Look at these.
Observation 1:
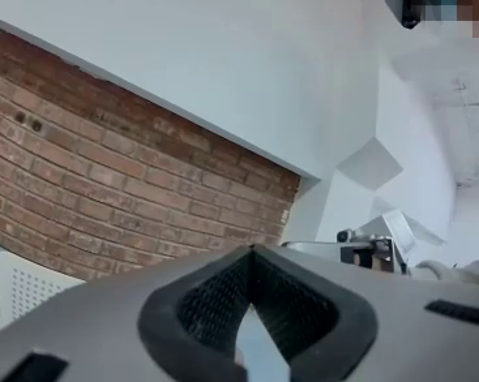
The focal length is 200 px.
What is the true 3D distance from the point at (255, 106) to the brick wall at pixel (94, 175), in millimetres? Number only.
594

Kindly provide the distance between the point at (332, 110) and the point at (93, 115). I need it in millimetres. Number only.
994

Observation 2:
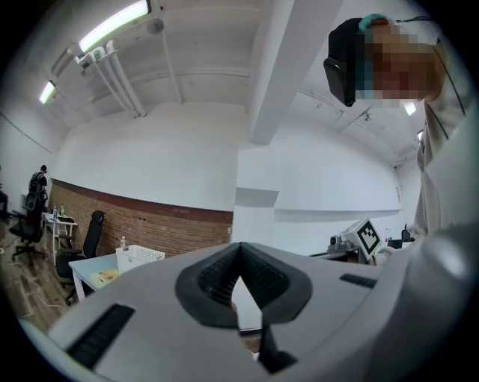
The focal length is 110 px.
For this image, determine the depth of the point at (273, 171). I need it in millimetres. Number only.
1086

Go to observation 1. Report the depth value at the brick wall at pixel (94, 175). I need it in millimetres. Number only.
571

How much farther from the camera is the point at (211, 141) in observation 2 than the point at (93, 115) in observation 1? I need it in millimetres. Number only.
832

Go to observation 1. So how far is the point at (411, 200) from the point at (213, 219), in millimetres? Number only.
1792

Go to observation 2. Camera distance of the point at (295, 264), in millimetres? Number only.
61

